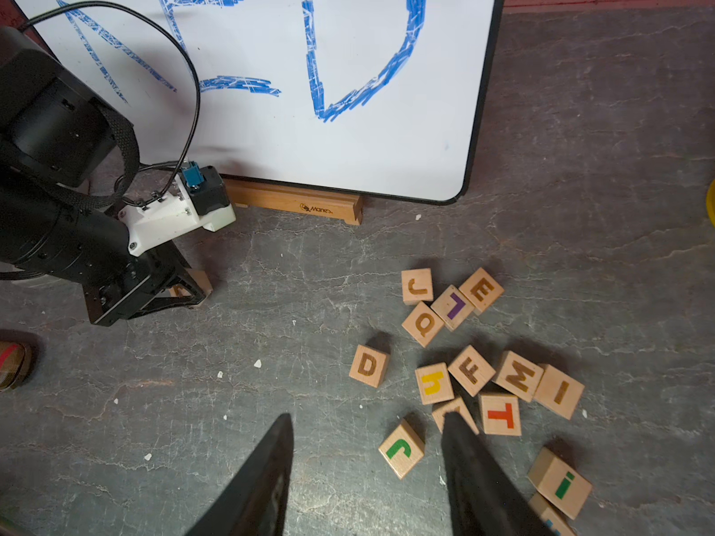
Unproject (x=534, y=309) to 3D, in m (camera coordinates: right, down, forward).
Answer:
(0.175, 0.038, 0.294)

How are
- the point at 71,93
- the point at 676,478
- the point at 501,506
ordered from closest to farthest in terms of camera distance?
the point at 501,506, the point at 71,93, the point at 676,478

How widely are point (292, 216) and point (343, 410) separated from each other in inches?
8.69

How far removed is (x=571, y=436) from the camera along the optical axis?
263 mm

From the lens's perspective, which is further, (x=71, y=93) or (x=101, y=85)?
(x=101, y=85)

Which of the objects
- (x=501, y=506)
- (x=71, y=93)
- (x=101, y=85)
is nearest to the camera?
(x=501, y=506)

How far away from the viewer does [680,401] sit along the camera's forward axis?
0.251m

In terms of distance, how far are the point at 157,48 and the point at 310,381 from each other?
1.068 feet

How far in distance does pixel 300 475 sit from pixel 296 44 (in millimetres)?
363

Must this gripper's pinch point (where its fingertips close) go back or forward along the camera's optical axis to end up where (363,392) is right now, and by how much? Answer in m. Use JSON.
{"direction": "forward", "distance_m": 0.217}

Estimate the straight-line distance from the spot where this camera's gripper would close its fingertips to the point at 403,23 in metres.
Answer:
0.222

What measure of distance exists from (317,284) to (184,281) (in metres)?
0.136

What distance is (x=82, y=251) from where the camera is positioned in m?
0.234

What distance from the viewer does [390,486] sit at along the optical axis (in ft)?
0.945

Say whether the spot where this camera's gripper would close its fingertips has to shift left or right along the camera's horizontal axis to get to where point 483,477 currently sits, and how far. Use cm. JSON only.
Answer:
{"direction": "right", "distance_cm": 2.6}

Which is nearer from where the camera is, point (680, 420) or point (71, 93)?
point (71, 93)

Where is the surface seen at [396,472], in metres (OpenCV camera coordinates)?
(0.034, 0.165, 0.264)

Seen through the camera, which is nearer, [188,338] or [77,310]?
[188,338]

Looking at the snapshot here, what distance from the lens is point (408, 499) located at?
0.924 feet

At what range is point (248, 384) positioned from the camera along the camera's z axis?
345mm

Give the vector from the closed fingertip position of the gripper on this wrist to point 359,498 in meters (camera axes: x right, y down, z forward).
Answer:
(-0.001, 0.157, 0.196)

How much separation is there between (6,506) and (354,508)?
432 mm

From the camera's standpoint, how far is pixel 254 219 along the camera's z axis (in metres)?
0.397

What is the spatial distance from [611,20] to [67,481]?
0.823 metres

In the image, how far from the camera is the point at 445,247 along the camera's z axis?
1.080ft

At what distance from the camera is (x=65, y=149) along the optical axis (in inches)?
7.83

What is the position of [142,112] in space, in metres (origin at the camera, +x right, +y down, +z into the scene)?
(-0.231, -0.156, 0.326)
